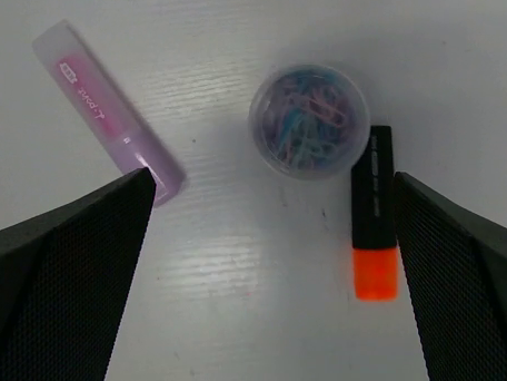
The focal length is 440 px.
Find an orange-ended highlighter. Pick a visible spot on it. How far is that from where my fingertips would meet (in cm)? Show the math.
Where the fingertips would meet: at (270, 178), depth ≈ 14.9 cm
Orange-ended highlighter: at (371, 174), depth ≈ 25.4 cm
Forward = object depth - fingertip depth = 25.4 - 14.9 = 10.5 cm
Right of the fingertips ≈ 5.5 cm
Down from the fingertips ≈ 1.0 cm
Distance = sqrt(forward^2 + right^2 + down^2) = sqrt(10.5^2 + 5.5^2 + 1.0^2) = 11.9 cm
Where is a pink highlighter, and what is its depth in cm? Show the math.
Position in the image: (131, 145)
Edge pixels: (45, 33), (172, 197)
Apparent size = sqrt((172 - 45)^2 + (197 - 33)^2) = 207 px
Physical size ≈ 11.8 cm
Depth = focal length * physical size / apparent size = 440 * 11.8 / 207 = 25.1 cm
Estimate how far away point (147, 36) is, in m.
0.25
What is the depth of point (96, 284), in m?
0.11
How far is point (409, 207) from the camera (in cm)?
12.8
